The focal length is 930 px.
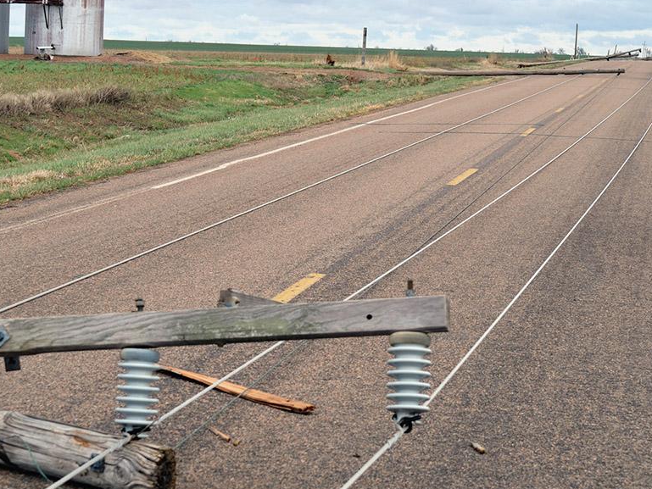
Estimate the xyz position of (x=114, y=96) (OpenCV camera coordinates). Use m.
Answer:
(-6.86, -4.82, 30.18)

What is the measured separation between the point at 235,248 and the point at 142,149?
9.50 metres

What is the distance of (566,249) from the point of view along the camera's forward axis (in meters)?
10.3

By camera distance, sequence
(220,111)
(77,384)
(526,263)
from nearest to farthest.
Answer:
(77,384) < (526,263) < (220,111)

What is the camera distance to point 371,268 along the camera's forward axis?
9.16 meters

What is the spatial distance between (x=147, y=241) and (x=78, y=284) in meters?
1.96

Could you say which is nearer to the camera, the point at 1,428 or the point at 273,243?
the point at 1,428

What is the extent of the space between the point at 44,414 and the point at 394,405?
2416 mm

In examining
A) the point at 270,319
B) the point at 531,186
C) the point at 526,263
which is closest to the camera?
the point at 270,319

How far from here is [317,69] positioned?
49439 mm

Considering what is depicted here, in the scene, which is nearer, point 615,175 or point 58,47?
point 615,175

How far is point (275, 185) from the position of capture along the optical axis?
1442 centimetres

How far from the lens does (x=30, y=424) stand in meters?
4.42

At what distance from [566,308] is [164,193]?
7.29 meters

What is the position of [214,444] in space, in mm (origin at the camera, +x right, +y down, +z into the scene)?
(-604, 1088, 5041)

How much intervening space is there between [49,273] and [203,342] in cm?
517

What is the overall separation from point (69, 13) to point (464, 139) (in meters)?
40.6

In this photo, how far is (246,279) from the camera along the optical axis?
8.63 meters

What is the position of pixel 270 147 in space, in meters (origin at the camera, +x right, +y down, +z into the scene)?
(-1.13, -1.98, 19.14)

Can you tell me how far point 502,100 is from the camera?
32.8 metres

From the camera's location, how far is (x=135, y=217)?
11.8 metres

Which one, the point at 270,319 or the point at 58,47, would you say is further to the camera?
the point at 58,47

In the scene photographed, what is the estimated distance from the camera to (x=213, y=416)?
17.7 feet
